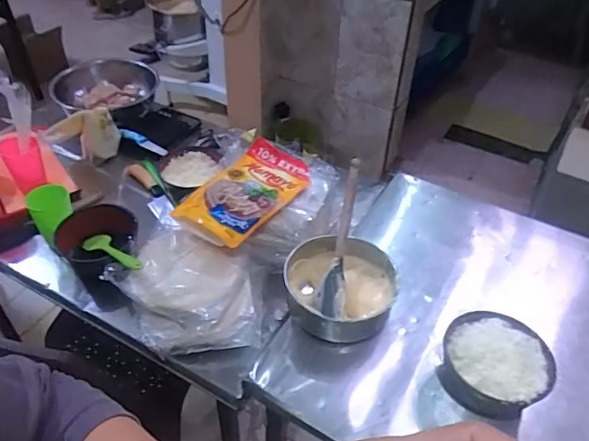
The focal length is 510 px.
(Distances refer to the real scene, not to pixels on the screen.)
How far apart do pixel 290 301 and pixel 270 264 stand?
0.102 meters

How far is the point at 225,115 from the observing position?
7.583ft

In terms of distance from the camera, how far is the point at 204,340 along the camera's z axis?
0.767 metres

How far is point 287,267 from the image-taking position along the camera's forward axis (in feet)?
2.715

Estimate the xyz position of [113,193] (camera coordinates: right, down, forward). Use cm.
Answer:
(-39.2, -5.8, 108.8)

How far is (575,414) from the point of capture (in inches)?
28.21

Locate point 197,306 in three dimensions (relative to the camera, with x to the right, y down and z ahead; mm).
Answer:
(-147, 131, 768)

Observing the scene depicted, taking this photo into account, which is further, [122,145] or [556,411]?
[122,145]

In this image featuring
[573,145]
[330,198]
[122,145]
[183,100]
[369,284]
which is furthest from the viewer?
[183,100]

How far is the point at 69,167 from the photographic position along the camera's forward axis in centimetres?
109.9

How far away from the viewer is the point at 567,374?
75.9 cm

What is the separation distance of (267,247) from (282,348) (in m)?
0.182

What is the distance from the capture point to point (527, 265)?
890mm

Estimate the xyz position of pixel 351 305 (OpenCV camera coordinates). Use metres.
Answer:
(0.089, 0.135, 0.810)

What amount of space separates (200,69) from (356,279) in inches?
64.76

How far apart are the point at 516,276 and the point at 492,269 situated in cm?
3.8

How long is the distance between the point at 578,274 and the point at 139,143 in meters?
0.910

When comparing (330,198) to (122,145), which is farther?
(122,145)

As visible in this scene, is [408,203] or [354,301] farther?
[408,203]

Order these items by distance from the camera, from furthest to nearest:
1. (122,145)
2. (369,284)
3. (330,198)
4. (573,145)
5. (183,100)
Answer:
(183,100), (573,145), (122,145), (330,198), (369,284)

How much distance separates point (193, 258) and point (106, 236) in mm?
190

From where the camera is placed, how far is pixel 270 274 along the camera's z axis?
35.68 inches

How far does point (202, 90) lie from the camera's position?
2.201 meters
